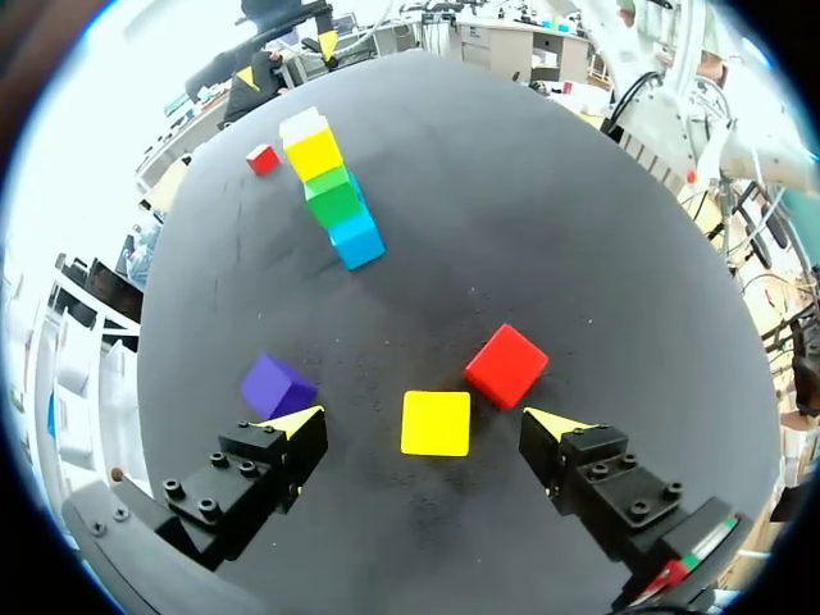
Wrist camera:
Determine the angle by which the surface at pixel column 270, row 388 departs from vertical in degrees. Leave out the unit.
89
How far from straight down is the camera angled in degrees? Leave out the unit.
26
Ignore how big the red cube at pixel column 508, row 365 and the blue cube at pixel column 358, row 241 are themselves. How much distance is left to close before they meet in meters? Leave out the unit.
0.10
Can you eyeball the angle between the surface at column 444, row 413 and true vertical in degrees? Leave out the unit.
88
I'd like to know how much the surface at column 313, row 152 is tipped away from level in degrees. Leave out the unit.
83
